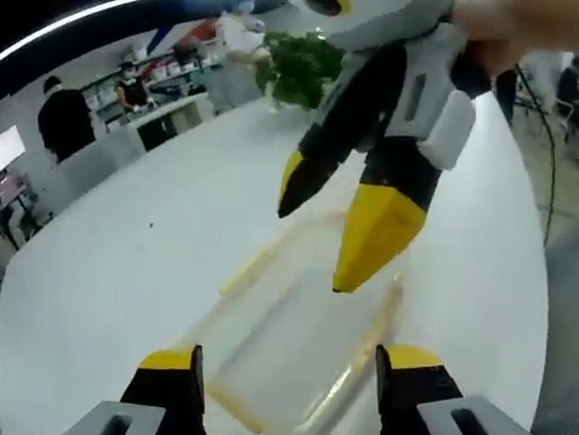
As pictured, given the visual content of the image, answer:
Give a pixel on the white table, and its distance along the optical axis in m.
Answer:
(124, 275), 0.327 m

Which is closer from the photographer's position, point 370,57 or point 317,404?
point 370,57

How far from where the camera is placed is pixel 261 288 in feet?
0.880

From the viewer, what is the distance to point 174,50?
10.062ft

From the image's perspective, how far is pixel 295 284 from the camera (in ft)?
0.867

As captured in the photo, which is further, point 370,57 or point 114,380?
point 114,380

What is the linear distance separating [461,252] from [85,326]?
1.632 ft

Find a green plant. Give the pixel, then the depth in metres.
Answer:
(300, 62), 0.575 metres

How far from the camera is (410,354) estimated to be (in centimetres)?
8.2

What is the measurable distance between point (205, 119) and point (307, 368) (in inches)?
125.00

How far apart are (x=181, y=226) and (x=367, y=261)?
14.62 inches

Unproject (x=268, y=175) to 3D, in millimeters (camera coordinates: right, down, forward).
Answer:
(-39, -80, 484)

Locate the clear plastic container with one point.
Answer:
[294,342]

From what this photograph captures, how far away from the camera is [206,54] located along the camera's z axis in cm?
367.6

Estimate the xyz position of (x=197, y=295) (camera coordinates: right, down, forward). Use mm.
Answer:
(-107, 89, 274)

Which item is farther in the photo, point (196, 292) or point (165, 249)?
point (165, 249)

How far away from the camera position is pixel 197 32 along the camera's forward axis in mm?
4210

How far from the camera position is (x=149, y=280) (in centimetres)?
31.0

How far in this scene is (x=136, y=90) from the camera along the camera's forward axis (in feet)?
9.861

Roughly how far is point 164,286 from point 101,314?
0.371 ft
